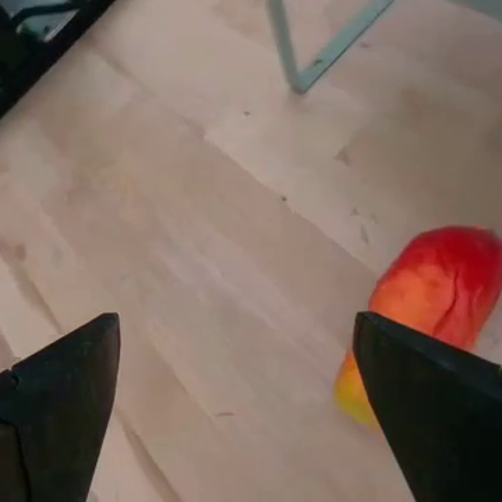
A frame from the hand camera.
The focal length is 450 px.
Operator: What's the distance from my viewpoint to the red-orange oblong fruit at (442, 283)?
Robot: 22.3 cm
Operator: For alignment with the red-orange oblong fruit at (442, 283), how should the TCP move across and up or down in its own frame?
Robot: right by 11.3 cm and down by 3.7 cm
